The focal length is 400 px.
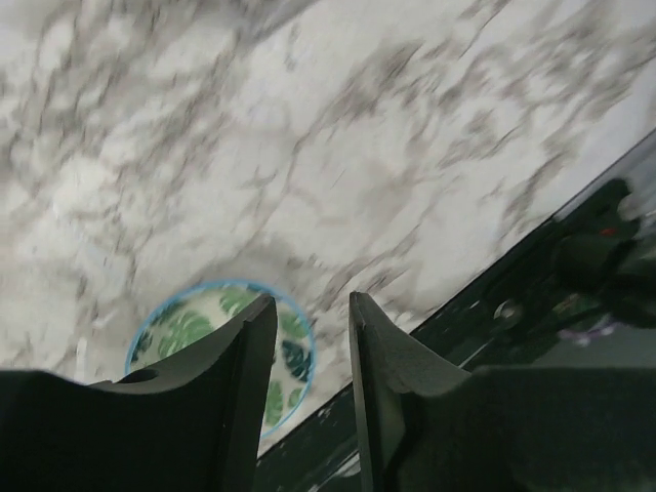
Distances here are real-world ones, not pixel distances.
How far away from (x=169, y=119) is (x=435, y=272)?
0.252m

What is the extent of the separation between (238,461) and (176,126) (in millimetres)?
244

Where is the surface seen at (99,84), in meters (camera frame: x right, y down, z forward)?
(-0.150, -0.108, 0.256)

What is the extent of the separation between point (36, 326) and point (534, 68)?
450 mm

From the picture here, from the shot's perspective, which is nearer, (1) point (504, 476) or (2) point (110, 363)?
(1) point (504, 476)

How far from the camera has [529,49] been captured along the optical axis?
0.352 m

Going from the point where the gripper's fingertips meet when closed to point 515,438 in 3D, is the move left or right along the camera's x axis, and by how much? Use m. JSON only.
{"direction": "right", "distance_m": 0.021}

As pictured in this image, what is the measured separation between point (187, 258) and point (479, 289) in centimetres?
26.8

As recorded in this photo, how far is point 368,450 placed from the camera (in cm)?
9.3

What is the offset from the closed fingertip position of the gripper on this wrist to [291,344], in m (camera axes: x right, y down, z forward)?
(-0.023, 0.052, 0.153)

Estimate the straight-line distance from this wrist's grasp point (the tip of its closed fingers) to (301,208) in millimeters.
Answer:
176

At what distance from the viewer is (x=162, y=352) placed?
0.286 meters

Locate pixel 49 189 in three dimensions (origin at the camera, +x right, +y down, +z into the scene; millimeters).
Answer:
(-184, -41, 259)

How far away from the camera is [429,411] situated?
0.046 metres

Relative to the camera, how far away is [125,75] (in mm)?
260

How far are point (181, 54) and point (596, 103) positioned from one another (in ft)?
1.244

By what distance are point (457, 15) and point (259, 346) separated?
32.8 centimetres

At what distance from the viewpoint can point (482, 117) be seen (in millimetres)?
351

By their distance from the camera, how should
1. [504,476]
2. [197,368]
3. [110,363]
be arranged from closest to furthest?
[504,476] → [197,368] → [110,363]

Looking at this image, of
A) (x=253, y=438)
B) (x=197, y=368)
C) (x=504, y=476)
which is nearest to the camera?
(x=504, y=476)

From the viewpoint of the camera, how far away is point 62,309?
27.6 centimetres

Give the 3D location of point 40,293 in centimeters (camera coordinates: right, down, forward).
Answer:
(-19.8, 2.9, 26.9)

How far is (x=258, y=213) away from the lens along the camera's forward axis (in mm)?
306

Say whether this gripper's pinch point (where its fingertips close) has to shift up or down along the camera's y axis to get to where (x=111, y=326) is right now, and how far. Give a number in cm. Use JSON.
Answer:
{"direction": "down", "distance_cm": 3.6}

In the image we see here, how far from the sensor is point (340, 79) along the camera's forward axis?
30.5cm

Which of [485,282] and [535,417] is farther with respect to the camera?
[485,282]

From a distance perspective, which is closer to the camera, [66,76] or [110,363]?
[66,76]
